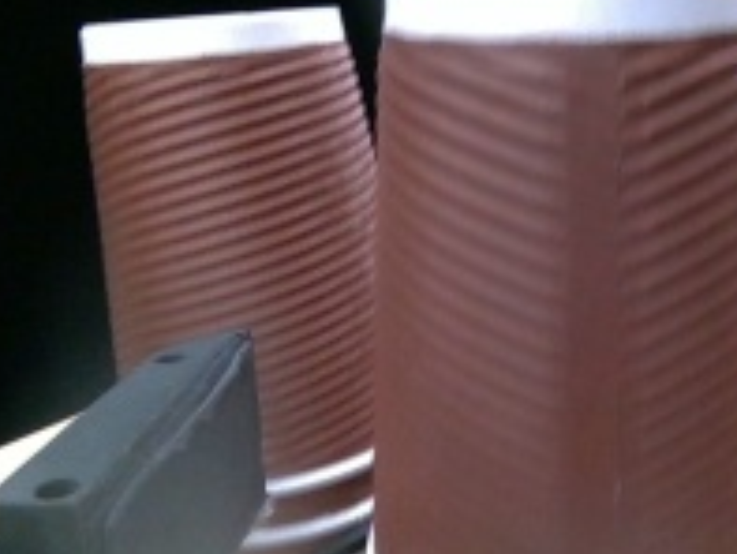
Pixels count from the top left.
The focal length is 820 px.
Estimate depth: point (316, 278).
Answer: 20.6 cm
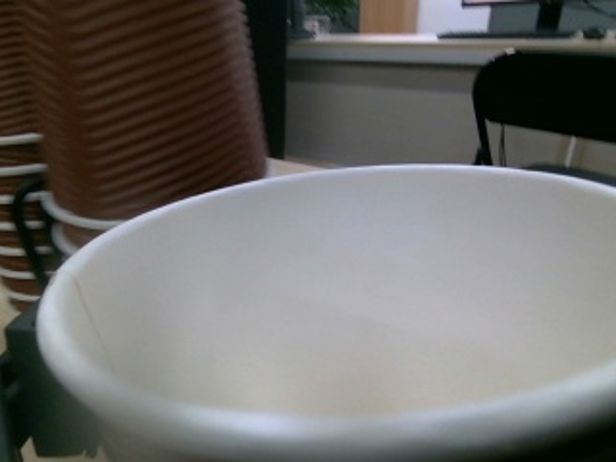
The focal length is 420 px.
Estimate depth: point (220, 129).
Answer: 13.9 cm
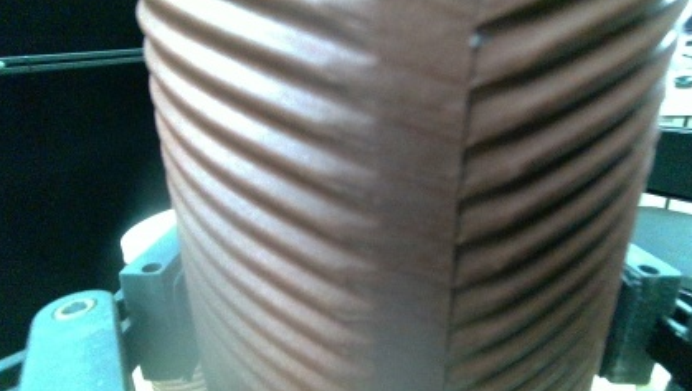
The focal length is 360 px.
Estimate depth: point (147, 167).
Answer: 109.8 cm
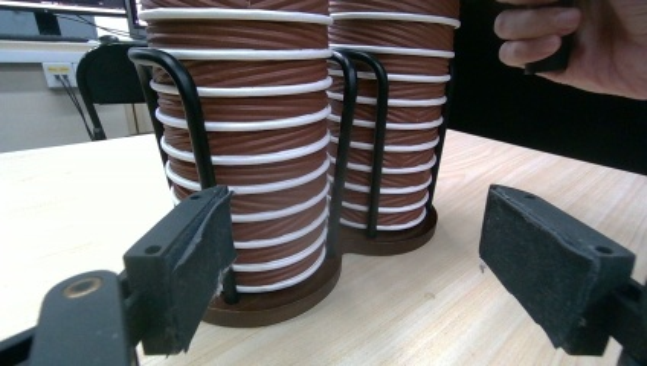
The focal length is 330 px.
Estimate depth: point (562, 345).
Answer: 7.0 cm
